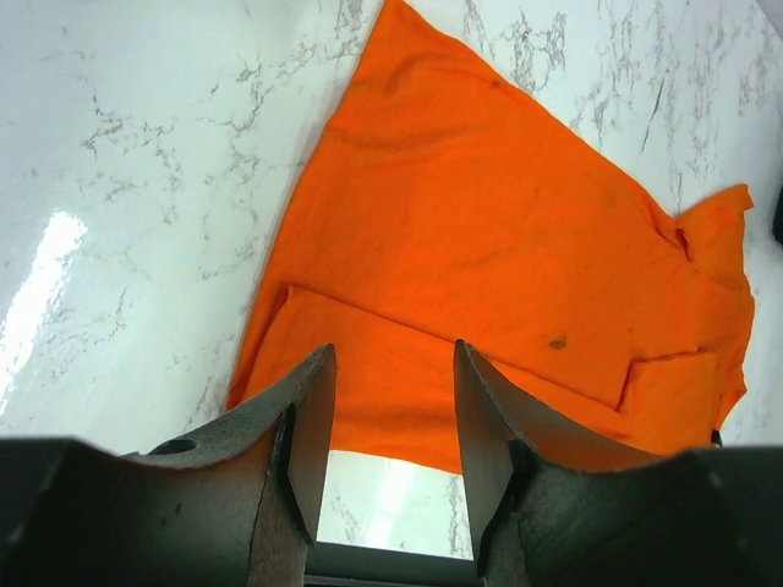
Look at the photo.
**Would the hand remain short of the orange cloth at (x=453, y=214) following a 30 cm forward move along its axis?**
Nope

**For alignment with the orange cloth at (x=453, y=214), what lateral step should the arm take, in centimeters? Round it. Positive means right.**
+5

